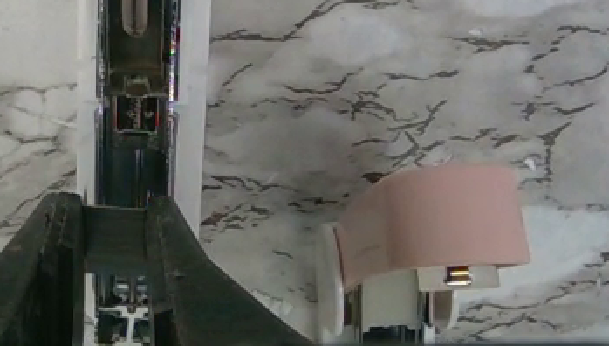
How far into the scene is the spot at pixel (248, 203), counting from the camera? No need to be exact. 19 cm
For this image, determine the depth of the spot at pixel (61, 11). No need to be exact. 17 cm
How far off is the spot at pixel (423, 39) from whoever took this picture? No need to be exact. 18 cm
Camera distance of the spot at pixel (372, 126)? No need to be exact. 19 cm
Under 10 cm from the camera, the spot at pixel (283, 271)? no
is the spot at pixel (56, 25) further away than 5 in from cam yes
